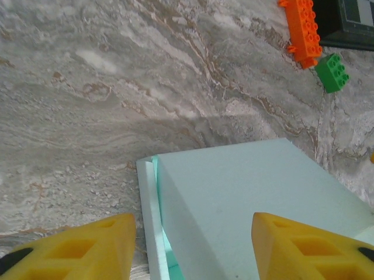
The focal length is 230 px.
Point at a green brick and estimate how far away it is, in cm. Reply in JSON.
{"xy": [331, 73], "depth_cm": 32.7}
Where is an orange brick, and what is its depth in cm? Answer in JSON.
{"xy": [305, 26], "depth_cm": 30.1}
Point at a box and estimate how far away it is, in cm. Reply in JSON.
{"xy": [251, 198], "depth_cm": 15.6}
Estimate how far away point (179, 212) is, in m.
0.147
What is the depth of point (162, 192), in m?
0.166
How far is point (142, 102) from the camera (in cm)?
20.7
